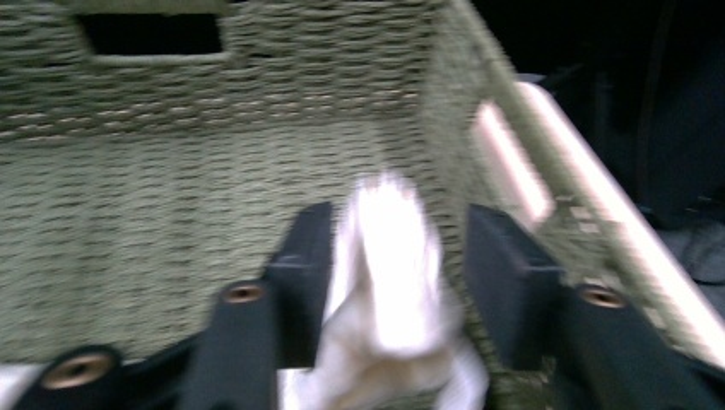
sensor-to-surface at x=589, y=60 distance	1.090 m.
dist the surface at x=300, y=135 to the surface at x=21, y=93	0.181 m.
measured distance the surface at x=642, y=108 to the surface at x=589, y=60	0.206 m.
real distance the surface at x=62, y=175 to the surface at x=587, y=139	1.330 m.
